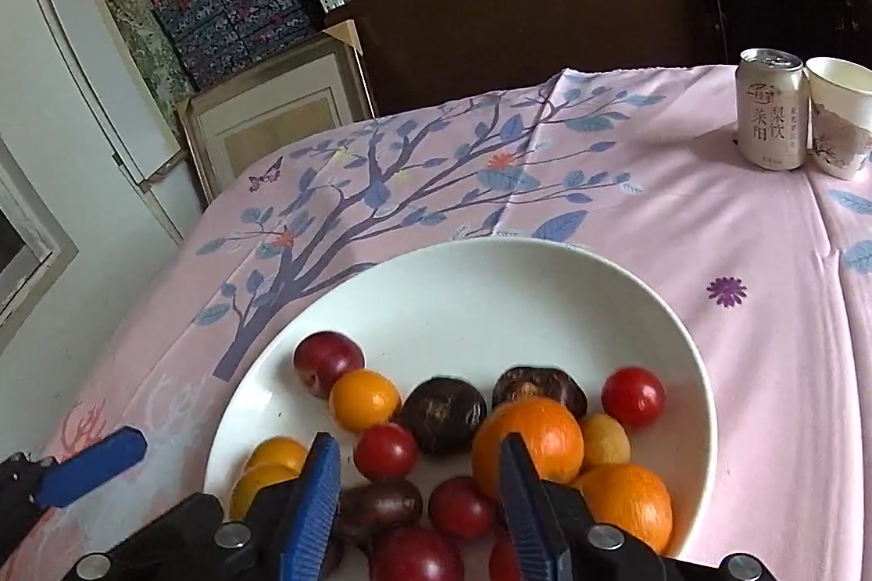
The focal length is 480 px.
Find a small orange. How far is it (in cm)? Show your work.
Pixel: (362, 397)
Endpoints: (339, 423), (385, 377)
Apparent size = sqrt((385 - 339)**2 + (423 - 377)**2) = 65 px
Real size ~ 3.3 cm
Depth = focal length * real size / apparent size = 480 * 3.3 / 65 = 24.4 cm
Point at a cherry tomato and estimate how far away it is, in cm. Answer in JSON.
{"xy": [632, 397], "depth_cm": 19.0}
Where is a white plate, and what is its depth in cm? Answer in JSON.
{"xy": [471, 308], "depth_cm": 29.1}
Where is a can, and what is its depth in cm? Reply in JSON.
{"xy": [770, 79], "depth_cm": 25.1}
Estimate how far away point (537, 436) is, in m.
0.169
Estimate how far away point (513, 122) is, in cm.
46.7
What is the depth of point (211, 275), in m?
0.475
